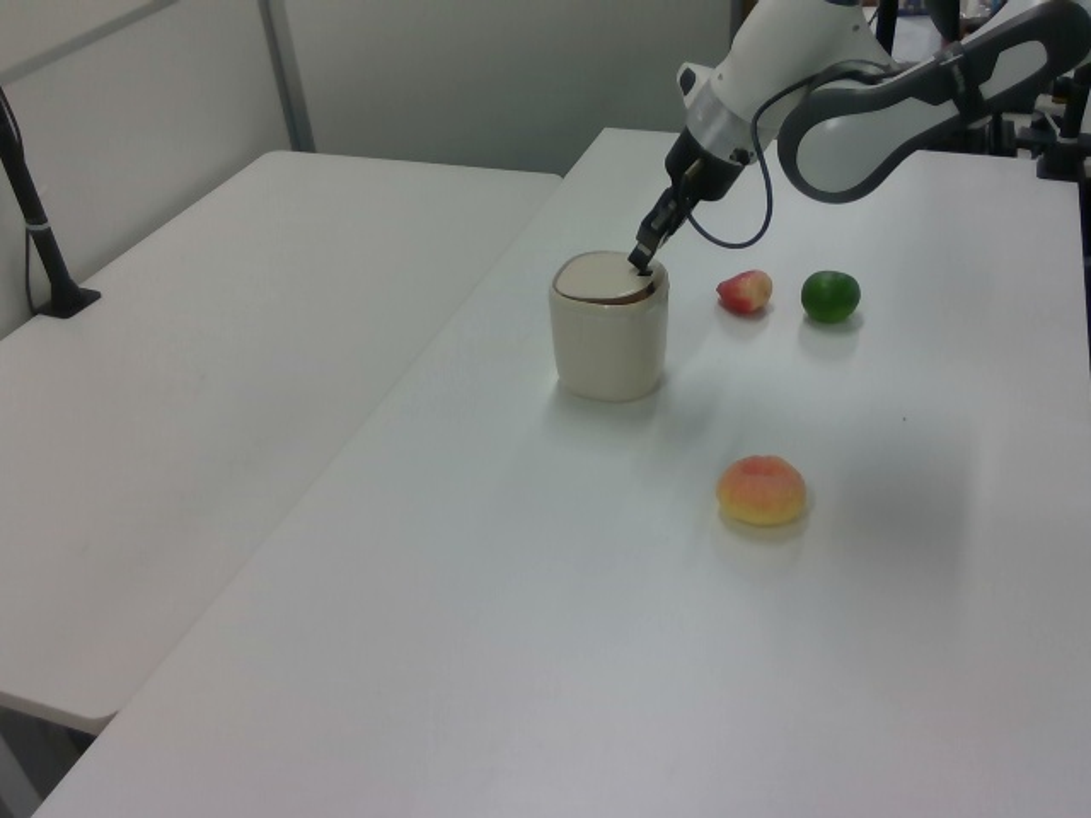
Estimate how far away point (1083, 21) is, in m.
0.807
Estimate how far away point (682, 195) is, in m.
1.073
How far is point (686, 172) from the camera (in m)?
1.059
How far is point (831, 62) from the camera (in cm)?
95.8
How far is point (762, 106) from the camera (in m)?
0.986
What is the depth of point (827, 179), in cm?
90.9
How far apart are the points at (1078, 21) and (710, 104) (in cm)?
32.4
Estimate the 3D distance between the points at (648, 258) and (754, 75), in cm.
25.8
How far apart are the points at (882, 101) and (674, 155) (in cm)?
24.8
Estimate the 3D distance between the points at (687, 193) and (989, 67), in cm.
32.0
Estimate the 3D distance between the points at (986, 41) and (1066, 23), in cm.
5.8
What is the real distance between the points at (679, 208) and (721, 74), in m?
0.143
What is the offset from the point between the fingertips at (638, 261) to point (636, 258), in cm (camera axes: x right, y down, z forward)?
-0.3, -0.1, -1.7
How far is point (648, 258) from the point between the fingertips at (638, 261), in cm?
2.0
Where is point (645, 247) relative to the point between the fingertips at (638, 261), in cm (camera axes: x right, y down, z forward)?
0.5, -1.1, -2.8
